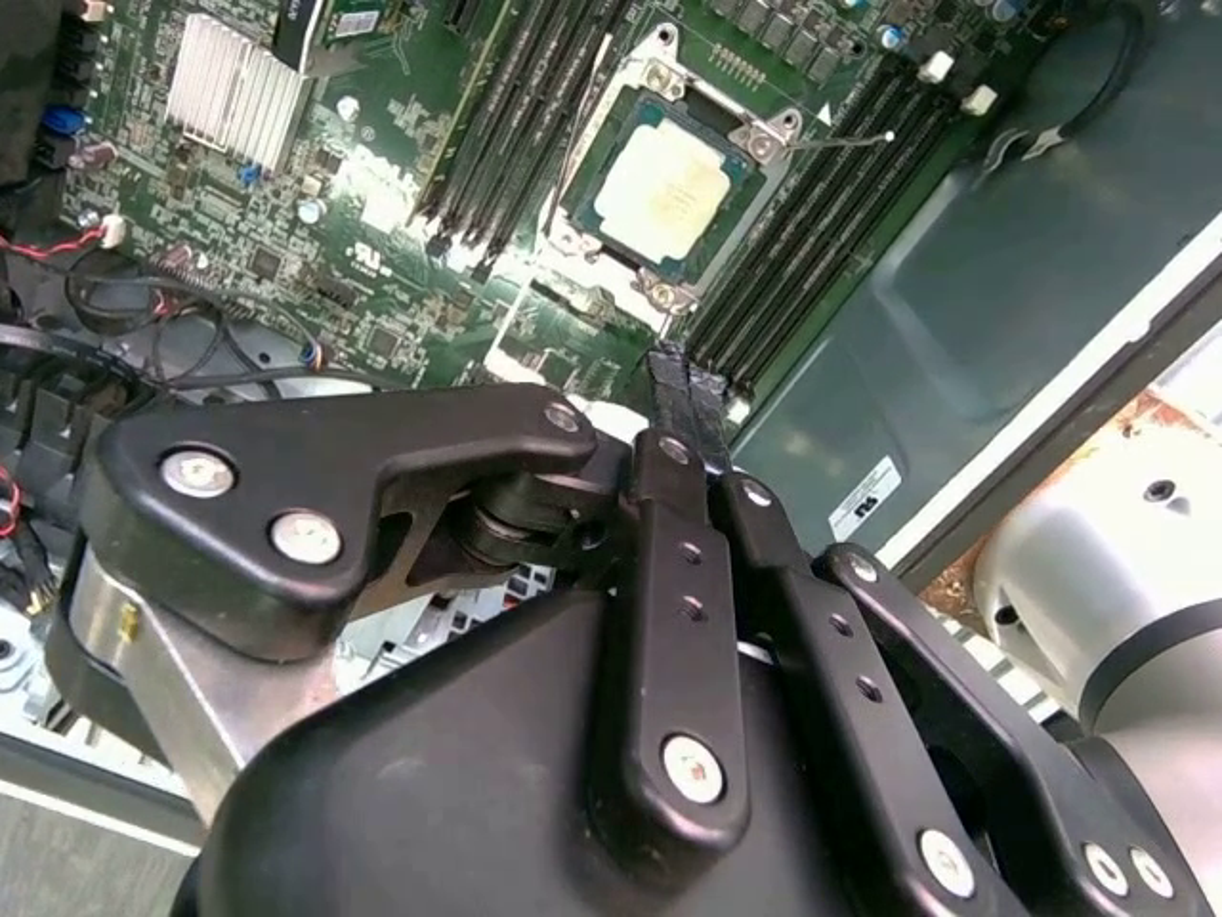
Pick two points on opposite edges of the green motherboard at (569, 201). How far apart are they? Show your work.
Real size ≈ 35.3 cm
Opposite edges: (67, 201), (921, 201)
Size in pixels = 921 - 67 = 854 px
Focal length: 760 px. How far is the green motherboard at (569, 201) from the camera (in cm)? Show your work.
Distance from the camera = focal length · real size / size in pixels = 760 · 35.3 / 854 = 31.4 cm
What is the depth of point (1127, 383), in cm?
17.4
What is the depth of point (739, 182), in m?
0.295
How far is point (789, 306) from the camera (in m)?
0.323
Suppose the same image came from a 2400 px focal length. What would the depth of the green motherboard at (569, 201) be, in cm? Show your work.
Distance from the camera = focal length · real size / size in pixels = 2400 · 35.3 / 854 = 99.2 cm
